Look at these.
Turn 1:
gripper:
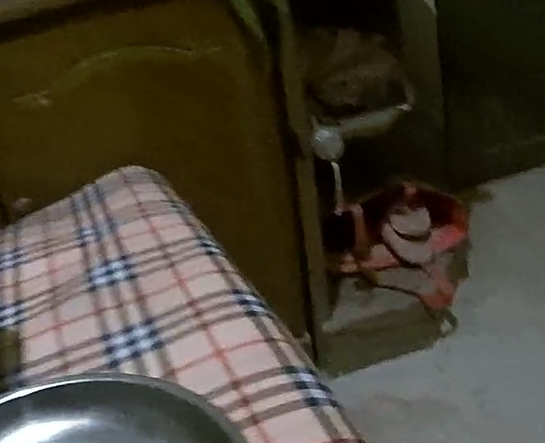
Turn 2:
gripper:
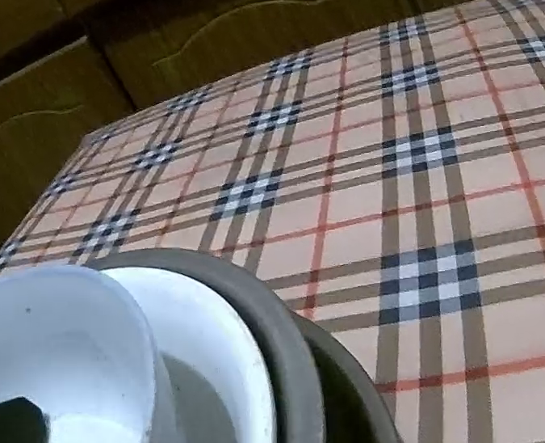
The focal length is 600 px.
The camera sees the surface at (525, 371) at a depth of 18 cm.
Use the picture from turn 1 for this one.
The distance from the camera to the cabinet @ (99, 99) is 68 cm.
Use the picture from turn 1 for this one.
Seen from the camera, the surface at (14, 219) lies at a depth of 69 cm.
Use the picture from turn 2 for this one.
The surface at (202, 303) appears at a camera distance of 13 cm.
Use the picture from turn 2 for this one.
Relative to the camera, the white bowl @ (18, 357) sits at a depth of 16 cm.
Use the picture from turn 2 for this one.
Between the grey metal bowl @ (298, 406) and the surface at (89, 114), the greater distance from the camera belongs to the surface at (89, 114).
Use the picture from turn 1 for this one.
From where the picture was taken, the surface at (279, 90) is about 78 cm away.
